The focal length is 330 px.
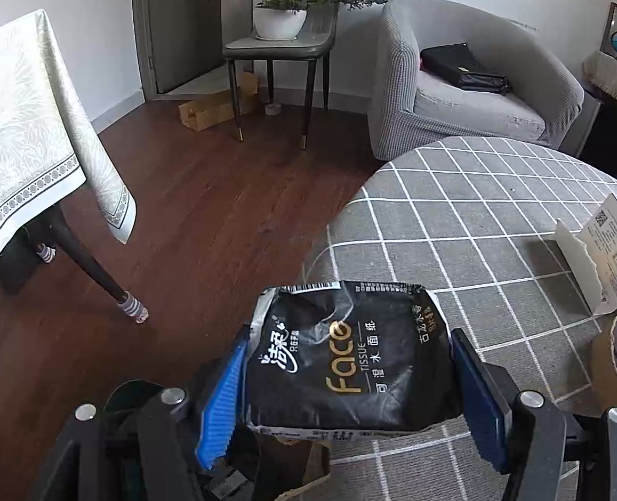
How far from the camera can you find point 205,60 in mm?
2240

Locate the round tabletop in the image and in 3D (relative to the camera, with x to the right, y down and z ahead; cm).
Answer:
(487,193), at (14.8, -4.8, 24.1)

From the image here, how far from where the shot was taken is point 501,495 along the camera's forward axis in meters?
0.092

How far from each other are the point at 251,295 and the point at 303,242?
22.4 cm

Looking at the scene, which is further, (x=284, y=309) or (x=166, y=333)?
(x=166, y=333)

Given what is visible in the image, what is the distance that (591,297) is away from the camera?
0.153 m

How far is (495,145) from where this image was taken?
0.304 meters

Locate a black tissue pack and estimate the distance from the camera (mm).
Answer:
(349, 355), 103 mm

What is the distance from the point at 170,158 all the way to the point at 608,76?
200.7 centimetres

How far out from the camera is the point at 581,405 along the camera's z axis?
4.47 inches

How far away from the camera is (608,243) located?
6.31 inches

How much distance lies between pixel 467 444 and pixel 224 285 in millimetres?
774

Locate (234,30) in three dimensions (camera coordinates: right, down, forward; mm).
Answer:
(-681, -1818, 2248)

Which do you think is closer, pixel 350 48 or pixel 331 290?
pixel 331 290

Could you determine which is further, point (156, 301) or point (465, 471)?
point (156, 301)

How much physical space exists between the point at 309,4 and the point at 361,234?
1373 mm

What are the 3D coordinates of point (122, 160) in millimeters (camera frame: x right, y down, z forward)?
(-895, -418, 1338)

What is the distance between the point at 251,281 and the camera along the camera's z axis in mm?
840

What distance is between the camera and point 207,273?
0.863m
